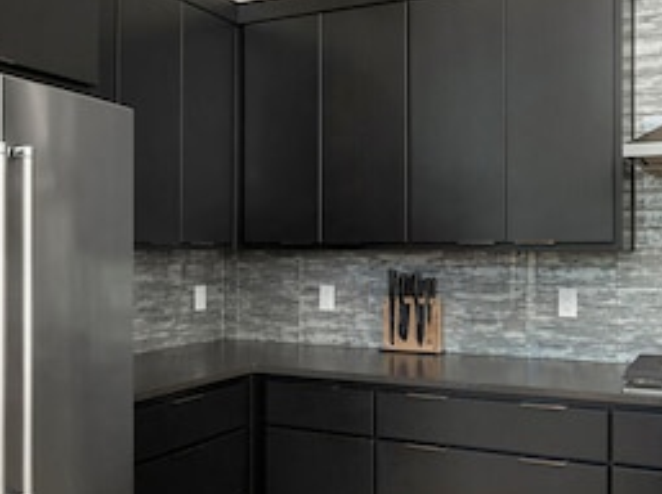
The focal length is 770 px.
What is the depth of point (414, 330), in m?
3.398
